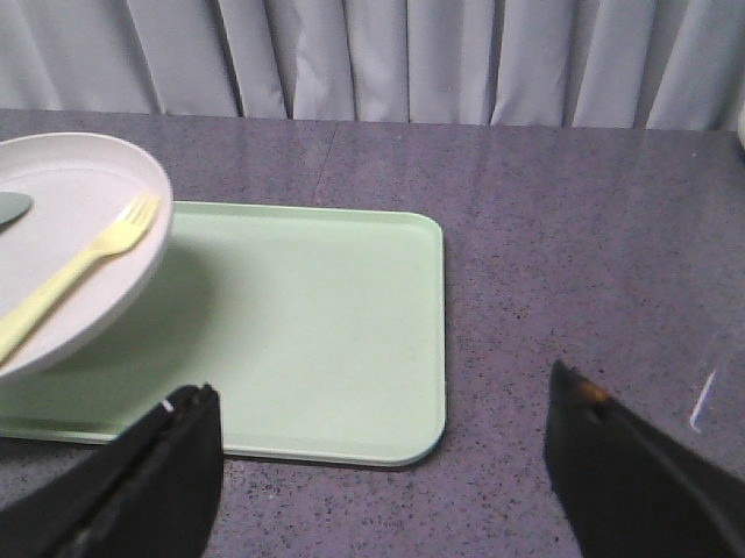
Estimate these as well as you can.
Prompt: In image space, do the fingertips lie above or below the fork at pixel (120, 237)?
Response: The fingertips appear below the fork at pixel (120, 237) in the photo.

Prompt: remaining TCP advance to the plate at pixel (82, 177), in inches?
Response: Approx. 13.3 in.

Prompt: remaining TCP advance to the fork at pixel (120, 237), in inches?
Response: Approx. 10.7 in.

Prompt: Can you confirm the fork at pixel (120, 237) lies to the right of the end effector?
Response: No.

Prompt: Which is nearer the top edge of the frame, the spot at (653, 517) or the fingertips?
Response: The fingertips are closer to the top edge than the spot at (653, 517).

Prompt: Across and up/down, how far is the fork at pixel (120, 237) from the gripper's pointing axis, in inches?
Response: In the gripper's frame, pointing the fingers straight at the fork at pixel (120, 237) calls for a shift of 6.8 in left and 1.9 in down.

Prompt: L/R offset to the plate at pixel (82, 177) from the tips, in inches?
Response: 8.8 in left to line up with the plate at pixel (82, 177).

